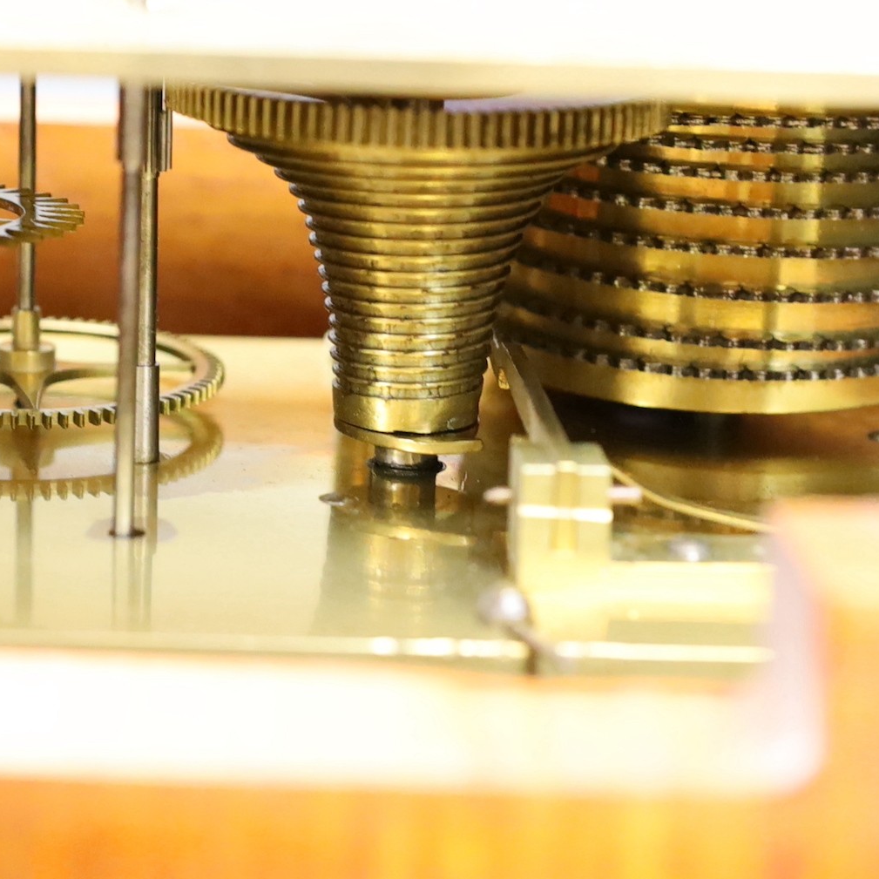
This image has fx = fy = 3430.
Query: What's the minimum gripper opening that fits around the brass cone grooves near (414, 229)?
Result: The brass cone grooves near (414, 229): about 39 millimeters.
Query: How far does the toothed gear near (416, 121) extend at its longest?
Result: 53 millimeters, roughly.
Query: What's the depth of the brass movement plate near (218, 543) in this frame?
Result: The camera is 373 millimeters from the brass movement plate near (218, 543).
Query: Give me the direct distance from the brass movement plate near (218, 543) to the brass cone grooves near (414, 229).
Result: Somewhere around 41 millimeters.
